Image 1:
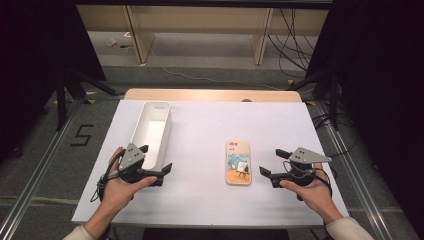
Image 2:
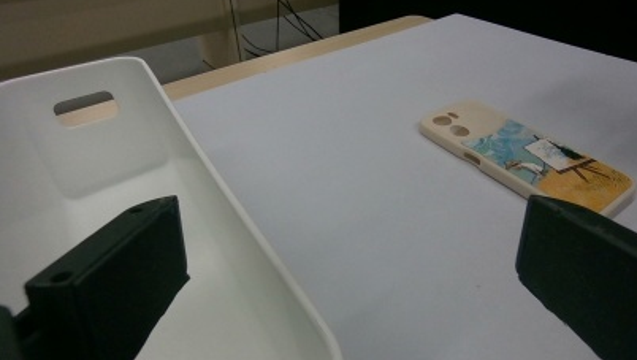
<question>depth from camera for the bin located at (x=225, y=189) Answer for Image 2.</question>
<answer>Looks like 5.7 inches.</answer>
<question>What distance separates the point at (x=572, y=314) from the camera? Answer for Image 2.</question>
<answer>Looks like 2.9 inches.</answer>
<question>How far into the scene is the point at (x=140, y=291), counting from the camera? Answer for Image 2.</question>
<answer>Depth: 2.8 inches.</answer>
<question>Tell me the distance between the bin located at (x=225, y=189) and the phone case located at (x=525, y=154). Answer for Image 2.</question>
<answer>About 10.3 inches, straight-line.</answer>
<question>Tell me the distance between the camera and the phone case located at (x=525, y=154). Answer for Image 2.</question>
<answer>The camera is 11.5 inches from the phone case located at (x=525, y=154).</answer>
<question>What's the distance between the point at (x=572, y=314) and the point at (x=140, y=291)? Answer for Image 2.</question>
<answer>Estimated: 3.7 inches.</answer>
